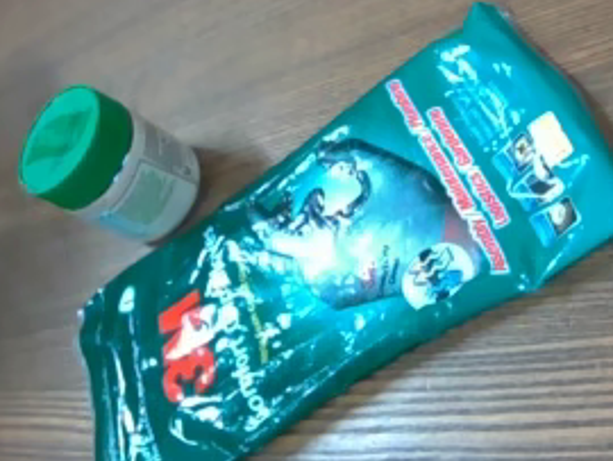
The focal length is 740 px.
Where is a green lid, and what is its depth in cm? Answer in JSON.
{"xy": [78, 144], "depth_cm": 38.1}
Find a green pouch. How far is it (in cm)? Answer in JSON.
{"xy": [450, 194], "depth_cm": 32.1}
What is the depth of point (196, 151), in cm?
45.8
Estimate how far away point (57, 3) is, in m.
0.65
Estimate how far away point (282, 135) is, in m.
0.42
